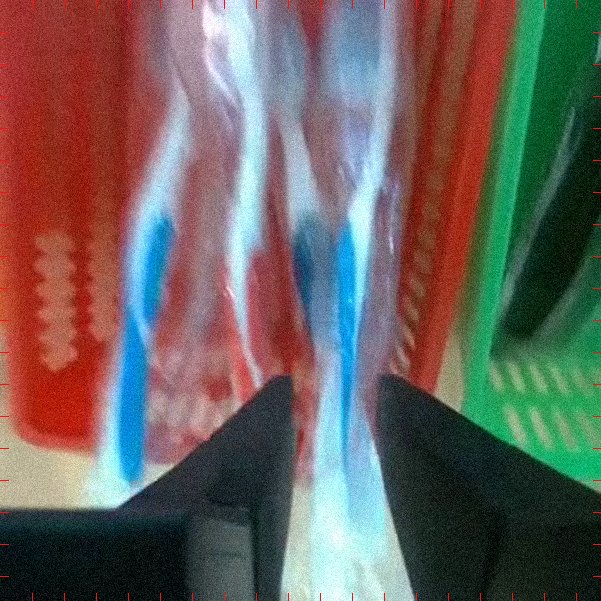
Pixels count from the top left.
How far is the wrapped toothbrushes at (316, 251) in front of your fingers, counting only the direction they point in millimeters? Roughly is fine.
40 mm

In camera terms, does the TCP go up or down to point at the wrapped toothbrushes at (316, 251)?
up

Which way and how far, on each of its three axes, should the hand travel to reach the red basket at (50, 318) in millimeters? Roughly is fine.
left by 78 mm, up by 1 mm, forward by 44 mm

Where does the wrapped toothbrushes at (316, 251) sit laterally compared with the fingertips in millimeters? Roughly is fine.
left by 4 mm

